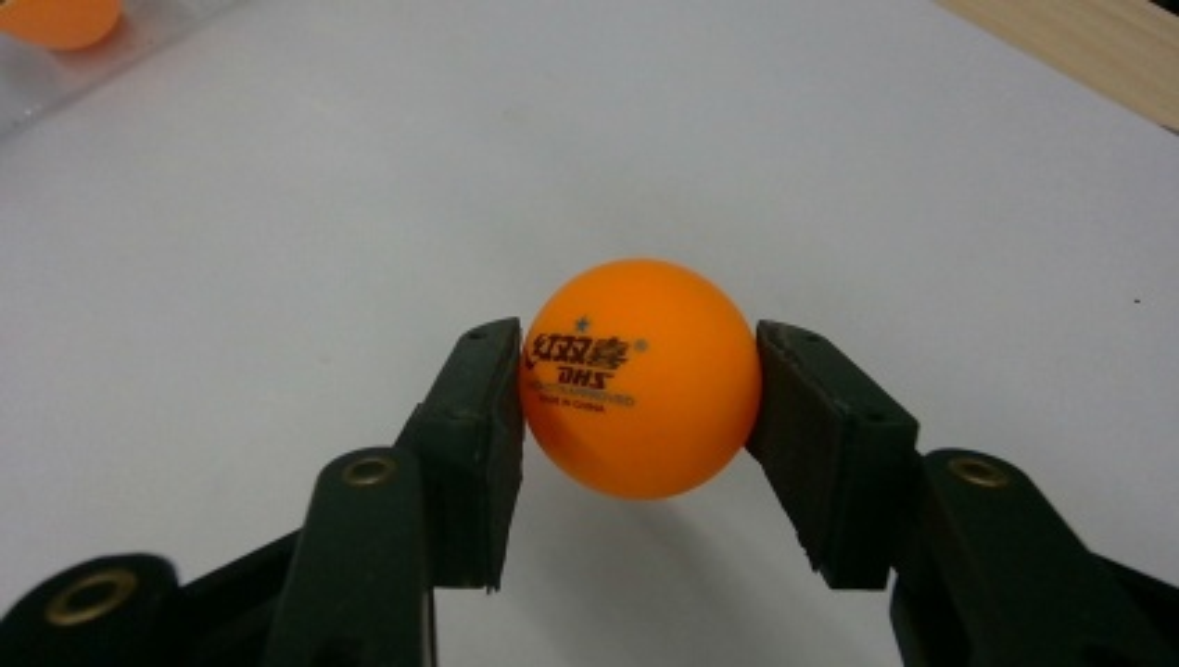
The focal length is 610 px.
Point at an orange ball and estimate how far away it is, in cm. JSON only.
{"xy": [640, 371], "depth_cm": 7.9}
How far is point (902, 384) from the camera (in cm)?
16.0
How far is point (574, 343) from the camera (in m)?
0.08
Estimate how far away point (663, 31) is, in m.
0.21
